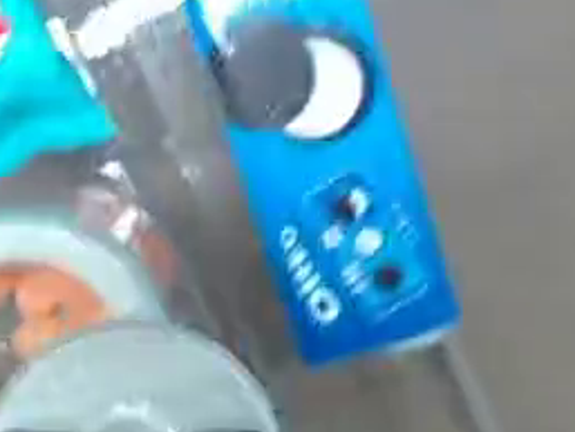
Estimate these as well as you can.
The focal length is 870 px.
**Question:** Tell me how far into the scene the blue cookie box near (323, 117) sits, measured from the camera.
**Answer:** About 30.9 centimeters from the camera.

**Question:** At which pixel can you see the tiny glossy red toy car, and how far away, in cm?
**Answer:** This photo doesn't show any tiny glossy red toy car.

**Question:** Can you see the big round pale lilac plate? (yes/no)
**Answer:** No.

